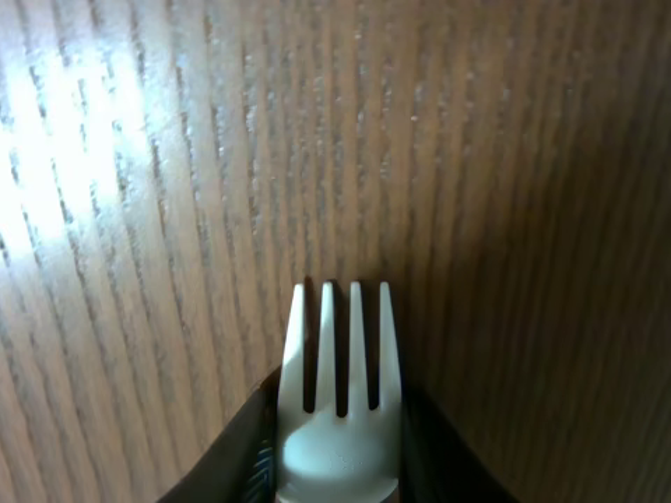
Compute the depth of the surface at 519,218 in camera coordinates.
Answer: Somewhere near 83 millimeters.
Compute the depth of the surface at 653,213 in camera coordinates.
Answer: Somewhere near 83 millimeters.
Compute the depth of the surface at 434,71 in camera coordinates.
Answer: Somewhere near 72 millimeters.
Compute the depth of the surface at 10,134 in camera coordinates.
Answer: Somewhere near 73 millimeters.
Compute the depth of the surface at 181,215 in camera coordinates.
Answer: Somewhere near 80 millimeters.
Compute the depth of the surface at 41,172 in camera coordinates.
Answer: Somewhere near 76 millimeters.
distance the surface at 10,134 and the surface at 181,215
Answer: 30 millimeters or so.
